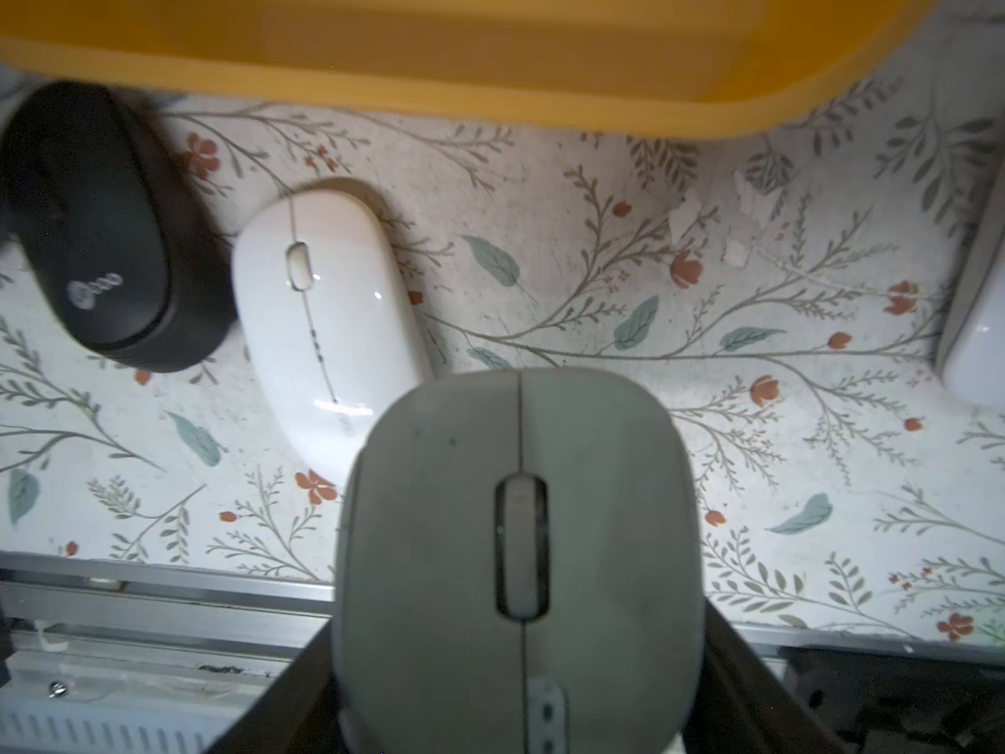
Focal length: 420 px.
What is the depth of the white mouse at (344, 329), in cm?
14.8
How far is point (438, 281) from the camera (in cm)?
16.9
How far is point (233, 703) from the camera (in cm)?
6.3
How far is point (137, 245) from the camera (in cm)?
14.7
